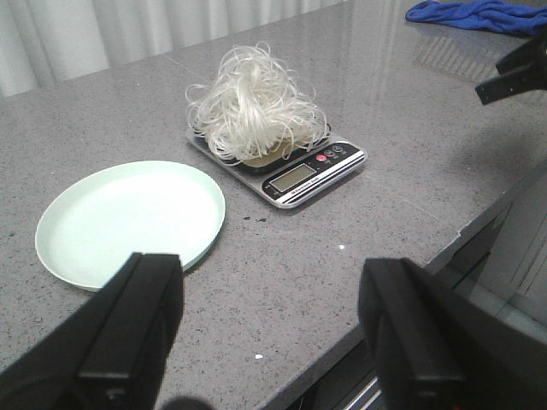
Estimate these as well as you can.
depth reading for the spot at pixel (416, 79) - 27.9 inches.
greater camera distance (the spot at pixel (109, 257), the spot at pixel (166, 356)) - The spot at pixel (109, 257).
range to the spot at pixel (283, 55) - 31.5 inches.
larger camera distance the spot at pixel (399, 37) or the spot at pixel (418, 297) - The spot at pixel (399, 37).
sensor-to-spot at pixel (311, 176) distance - 18.5 inches.
the spot at pixel (416, 79)–the spot at pixel (109, 257) distance - 22.0 inches.
the spot at pixel (283, 55) to the spot at pixel (166, 356) straight line - 29.9 inches.
